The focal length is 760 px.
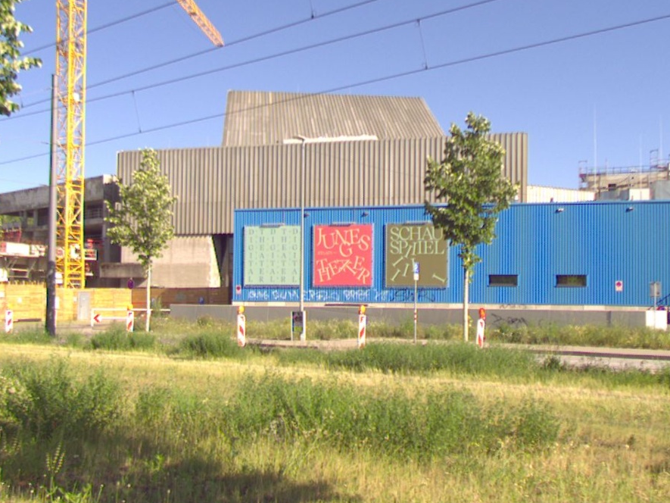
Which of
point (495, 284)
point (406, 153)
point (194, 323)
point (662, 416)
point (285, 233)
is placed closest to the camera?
point (662, 416)

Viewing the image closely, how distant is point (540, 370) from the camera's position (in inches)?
551

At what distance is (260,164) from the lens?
7694cm

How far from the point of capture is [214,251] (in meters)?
78.8

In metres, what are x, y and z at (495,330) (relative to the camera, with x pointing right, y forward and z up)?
(6.98, 33.03, -3.35)

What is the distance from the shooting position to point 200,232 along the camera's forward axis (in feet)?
256

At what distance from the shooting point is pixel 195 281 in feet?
255

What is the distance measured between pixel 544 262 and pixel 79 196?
154ft

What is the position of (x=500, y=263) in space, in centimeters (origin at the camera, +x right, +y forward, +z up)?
(1111, 5144, -77)

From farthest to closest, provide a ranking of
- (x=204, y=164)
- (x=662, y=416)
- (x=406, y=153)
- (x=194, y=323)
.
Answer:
(x=204, y=164) > (x=406, y=153) > (x=194, y=323) > (x=662, y=416)

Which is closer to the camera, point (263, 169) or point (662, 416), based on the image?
point (662, 416)

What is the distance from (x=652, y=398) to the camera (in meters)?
11.2

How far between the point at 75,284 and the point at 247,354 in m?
60.5

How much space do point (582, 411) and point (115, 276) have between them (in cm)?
7423

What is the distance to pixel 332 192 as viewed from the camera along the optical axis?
7493 centimetres

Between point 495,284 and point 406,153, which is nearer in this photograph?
point 495,284

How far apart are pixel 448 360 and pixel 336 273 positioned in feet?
128

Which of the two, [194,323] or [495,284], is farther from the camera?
[495,284]

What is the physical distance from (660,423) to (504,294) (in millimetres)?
42678

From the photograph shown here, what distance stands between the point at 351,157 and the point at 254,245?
73.4ft

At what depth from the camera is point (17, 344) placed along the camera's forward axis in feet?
82.4

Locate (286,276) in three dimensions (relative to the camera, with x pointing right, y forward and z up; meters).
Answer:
(-3.54, 54.81, -1.72)

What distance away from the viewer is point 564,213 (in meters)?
50.7
